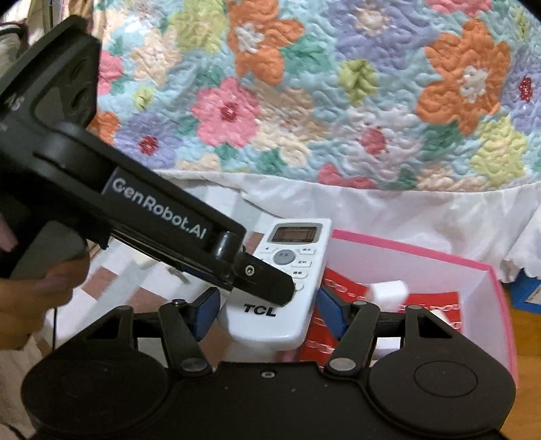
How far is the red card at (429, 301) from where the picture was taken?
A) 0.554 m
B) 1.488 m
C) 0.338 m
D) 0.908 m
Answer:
C
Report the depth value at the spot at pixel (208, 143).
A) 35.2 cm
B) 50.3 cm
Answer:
B
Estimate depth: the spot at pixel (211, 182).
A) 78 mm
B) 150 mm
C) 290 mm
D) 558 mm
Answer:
D
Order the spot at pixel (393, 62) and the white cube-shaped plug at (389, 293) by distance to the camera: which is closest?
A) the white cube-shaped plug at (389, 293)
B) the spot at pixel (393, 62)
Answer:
B
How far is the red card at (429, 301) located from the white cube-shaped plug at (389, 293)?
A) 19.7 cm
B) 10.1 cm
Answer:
B
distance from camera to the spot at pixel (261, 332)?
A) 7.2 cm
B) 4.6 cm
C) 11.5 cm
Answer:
C
